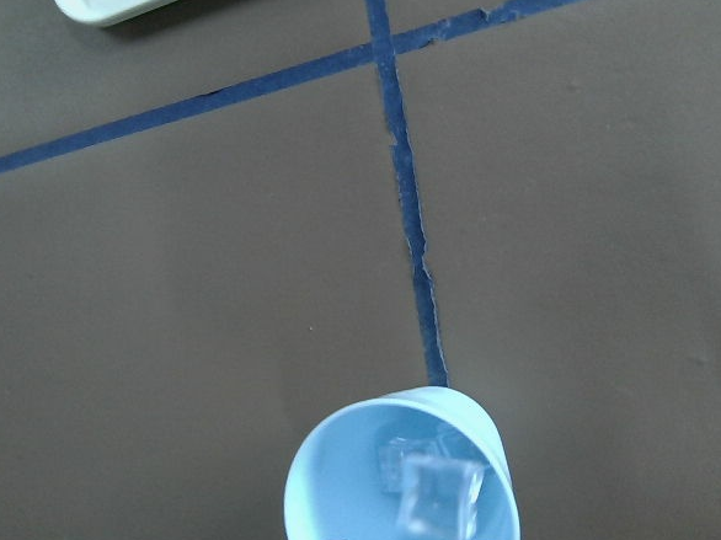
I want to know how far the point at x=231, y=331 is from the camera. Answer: 29.6 centimetres
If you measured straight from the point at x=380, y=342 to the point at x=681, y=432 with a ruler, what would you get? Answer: 13.2 centimetres
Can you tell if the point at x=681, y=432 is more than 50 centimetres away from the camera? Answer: No
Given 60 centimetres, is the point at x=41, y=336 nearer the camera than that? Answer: Yes
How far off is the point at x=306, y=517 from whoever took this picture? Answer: 20.2 centimetres
